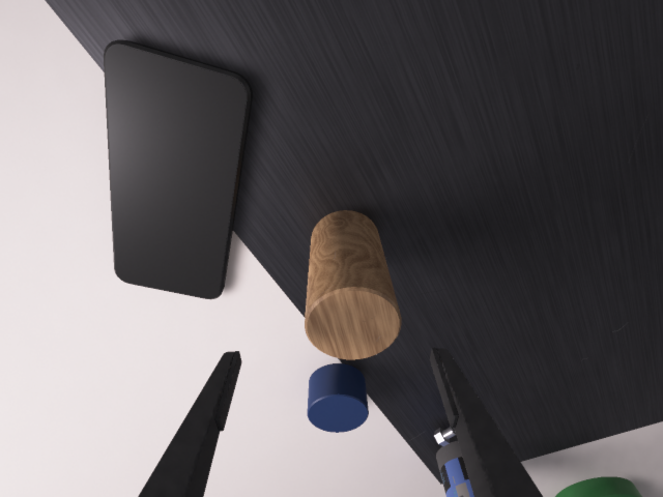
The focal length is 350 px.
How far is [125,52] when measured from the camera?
161 millimetres

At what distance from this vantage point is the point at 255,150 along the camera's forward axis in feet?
0.635

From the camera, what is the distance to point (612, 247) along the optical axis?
0.752 ft

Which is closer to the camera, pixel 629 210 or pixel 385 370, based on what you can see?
pixel 629 210

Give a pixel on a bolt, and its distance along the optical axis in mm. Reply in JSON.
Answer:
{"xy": [443, 435], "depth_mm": 321}

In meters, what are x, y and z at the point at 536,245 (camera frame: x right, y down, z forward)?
(0.134, -0.002, 0.228)

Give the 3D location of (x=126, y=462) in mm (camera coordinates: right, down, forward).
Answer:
(-207, 217, 353)

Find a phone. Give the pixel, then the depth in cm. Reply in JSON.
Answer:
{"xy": [173, 167], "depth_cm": 18.9}

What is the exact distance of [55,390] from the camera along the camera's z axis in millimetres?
295

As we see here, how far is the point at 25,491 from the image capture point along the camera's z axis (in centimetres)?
38.0

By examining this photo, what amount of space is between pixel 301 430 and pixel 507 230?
0.833 ft

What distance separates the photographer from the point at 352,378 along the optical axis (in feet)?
0.893

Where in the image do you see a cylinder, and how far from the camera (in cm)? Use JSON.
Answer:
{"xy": [349, 289], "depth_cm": 14.5}

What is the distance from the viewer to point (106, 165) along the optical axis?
0.197 metres

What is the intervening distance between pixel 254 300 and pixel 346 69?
16.0 cm

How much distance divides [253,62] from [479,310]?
0.712ft

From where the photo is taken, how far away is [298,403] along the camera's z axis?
0.308 meters

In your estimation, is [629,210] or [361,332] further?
[629,210]

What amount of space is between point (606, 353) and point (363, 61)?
0.958 feet

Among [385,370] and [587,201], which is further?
[385,370]
